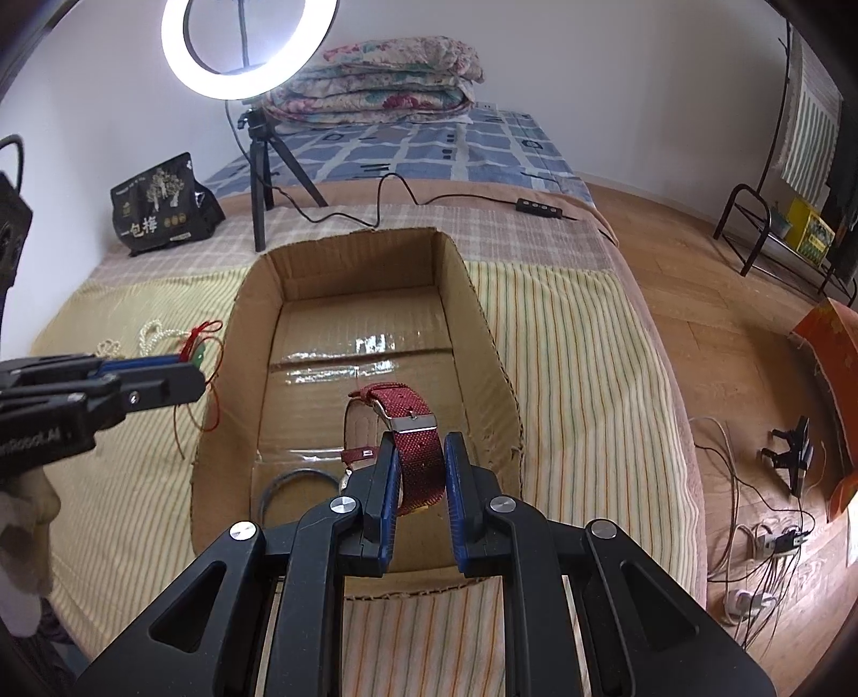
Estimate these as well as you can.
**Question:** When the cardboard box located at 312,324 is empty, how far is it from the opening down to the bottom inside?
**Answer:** 55 mm

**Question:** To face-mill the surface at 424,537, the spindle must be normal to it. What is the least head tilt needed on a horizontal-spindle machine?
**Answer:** 86 degrees

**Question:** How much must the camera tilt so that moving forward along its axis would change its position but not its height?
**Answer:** 51 degrees

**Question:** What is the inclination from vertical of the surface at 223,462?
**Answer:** 6 degrees

